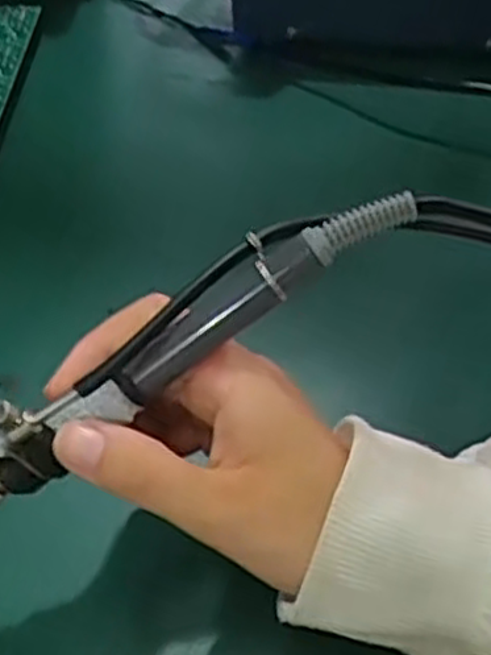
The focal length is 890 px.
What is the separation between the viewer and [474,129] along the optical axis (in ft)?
1.464

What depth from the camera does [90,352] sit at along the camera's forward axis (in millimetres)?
274

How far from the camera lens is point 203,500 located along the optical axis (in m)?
0.254

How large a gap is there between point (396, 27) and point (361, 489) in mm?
297

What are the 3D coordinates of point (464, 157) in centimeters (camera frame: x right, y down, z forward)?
(11.0, -8.5, 45.4)

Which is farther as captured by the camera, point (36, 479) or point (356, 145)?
point (356, 145)

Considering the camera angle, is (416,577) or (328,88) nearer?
(416,577)

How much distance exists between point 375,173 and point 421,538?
0.252m

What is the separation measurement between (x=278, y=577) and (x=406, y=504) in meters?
0.045

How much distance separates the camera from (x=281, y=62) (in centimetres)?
48.7

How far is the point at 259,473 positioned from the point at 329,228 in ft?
0.240

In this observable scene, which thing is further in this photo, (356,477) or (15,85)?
(15,85)

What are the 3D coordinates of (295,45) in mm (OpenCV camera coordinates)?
(27, -153, 488)

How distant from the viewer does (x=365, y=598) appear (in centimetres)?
26.4

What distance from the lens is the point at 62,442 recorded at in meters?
0.258

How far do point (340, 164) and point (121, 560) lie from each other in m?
0.255

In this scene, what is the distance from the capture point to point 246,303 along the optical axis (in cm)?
25.9

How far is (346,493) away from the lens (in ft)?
0.877

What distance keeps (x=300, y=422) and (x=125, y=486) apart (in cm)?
5.6

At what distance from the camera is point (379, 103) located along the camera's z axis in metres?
0.468

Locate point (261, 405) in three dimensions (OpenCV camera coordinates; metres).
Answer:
(0.005, 0.023, 0.264)
